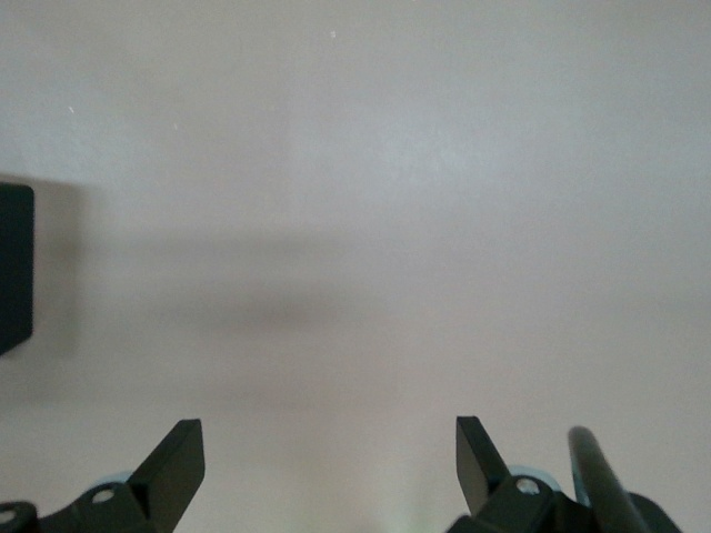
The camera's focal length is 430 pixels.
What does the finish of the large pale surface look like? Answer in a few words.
Smooth, plain and slightly glossy
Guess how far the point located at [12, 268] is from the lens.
Around 0.555 m.
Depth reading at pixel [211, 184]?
Around 0.587 m.
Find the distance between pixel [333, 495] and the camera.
Around 0.681 m.
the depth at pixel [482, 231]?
Around 0.601 m.
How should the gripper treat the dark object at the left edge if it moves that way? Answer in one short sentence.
Move slowly and keep clear of it, since only part of it is visible.
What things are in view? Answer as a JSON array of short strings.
["pale surface", "dark object at the left edge", "left gripper finger", "right gripper finger", "grey rod or cable"]
